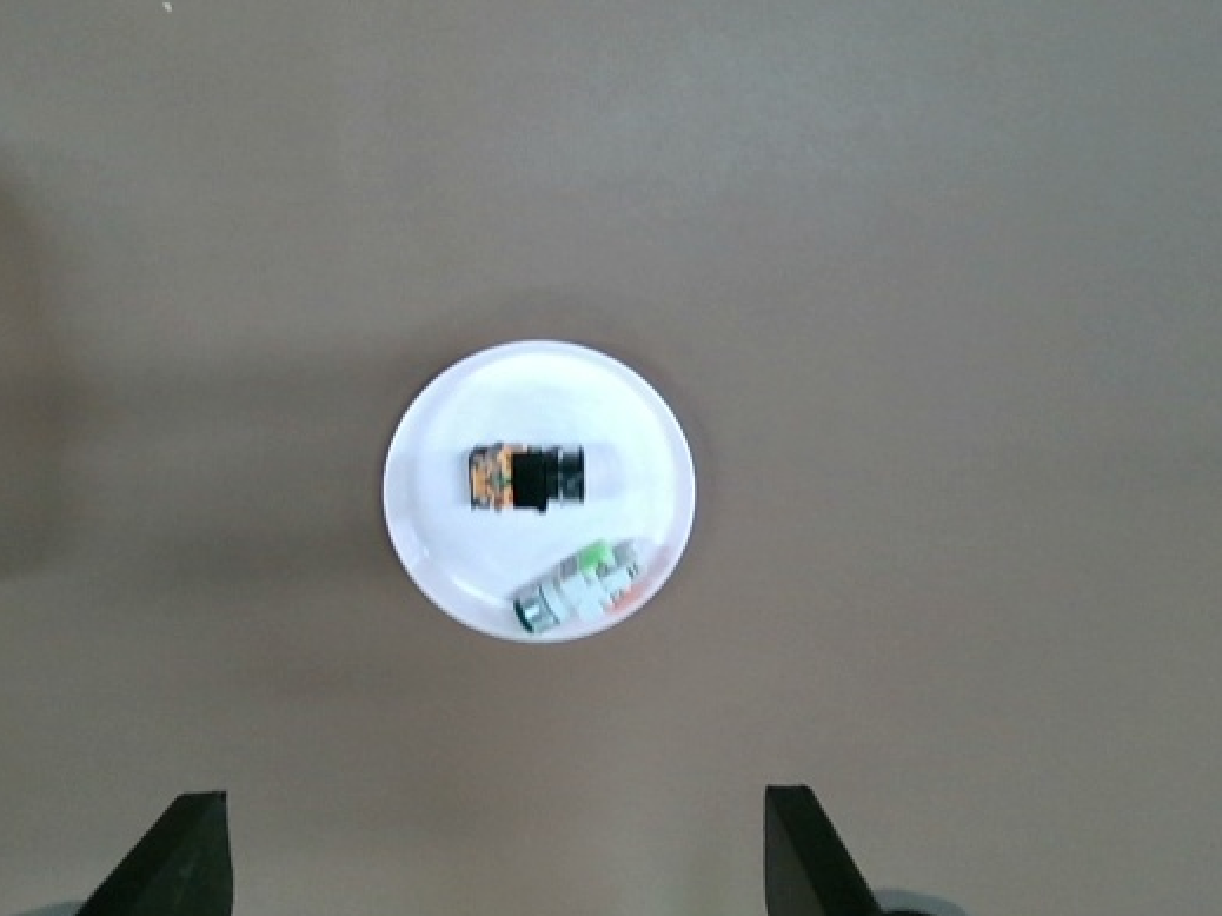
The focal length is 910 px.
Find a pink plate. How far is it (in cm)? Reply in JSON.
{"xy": [646, 413], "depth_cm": 54.1}
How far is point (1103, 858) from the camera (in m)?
0.628
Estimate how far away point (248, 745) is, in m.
0.602
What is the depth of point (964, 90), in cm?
50.0
